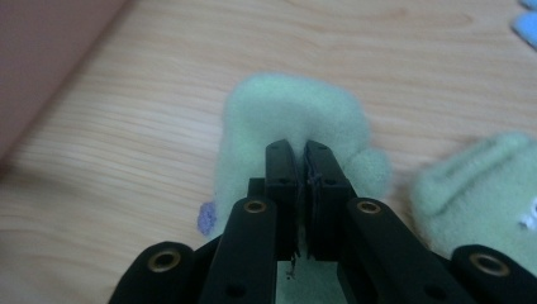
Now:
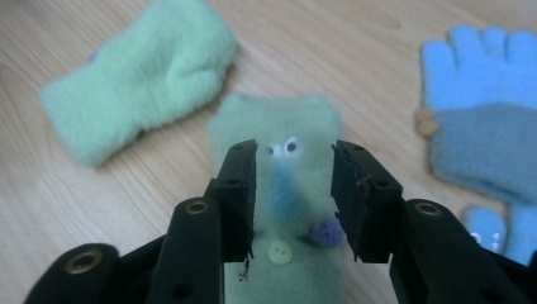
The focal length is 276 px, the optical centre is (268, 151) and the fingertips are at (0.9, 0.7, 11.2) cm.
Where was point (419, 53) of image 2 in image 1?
[516, 33]
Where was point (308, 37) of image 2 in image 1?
[402, 74]
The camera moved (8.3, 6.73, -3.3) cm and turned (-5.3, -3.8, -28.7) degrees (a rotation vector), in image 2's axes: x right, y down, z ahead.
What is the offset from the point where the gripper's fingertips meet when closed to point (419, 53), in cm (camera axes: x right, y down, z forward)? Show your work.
In image 1: (516, 33)
Lens distortion: small
Without the rotation = (516, 33) rotated by (5.3, 3.8, 28.7) degrees = (594, 147)
Shift in x = 594 - 419 = 175 px
Pixels from centre = 594 - 268 = 326 px
Depth = (focal length · move right - pixels from centre · move ahead) / shift = (276 · 8.3 - 326 · (-3.3)) / 175 = (2290.8 - (-1075.8)) / 175 = 3366.6 / 175 = 19.2 cm
Right of the camera = (x - centre x) · depth / focal length = (419 - 268) · 19.2 / 276 = 10.5 cm
Down from the camera = (y - centre y) · depth / focal length = (53 - 151) · 19.2 / 276 = -6.8 cm
From the fingertips = (right, down, depth) - fingertips = (10.5, -6.8, 19.2) - (0.9, 0.7, 11.2) = (9.6, -7.5, 8.0) cm
If I closed now, would that point be between the fingertips? no
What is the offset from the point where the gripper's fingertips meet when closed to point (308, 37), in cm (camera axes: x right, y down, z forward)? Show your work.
In image 1: (402, 74)
Lens distortion: small
Without the rotation = (402, 74) rotated by (5.3, 3.8, 28.7) degrees = (456, 127)
Shift in x = 456 - 308 = 148 px
Pixels from centre = 456 - 268 = 188 px
Depth = (focal length · move right - pixels from centre · move ahead) / shift = (276 · 8.3 - 188 · (-3.3)) / 148 = (2290.8 - (-620.4)) / 148 = 2911.2 / 148 = 19.7 cm
Right of the camera = (x - centre x) · depth / focal length = (308 - 268) · 19.7 / 276 = 2.9 cm
Down from the camera = (y - centre y) · depth / focal length = (37 - 151) · 19.7 / 276 = -8.1 cm
From the fingertips = (right, down, depth) - fingertips = (2.9, -8.1, 19.7) - (0.9, 0.7, 11.2) = (2.0, -8.8, 8.5) cm
If I closed now, would that point be between the fingertips? no
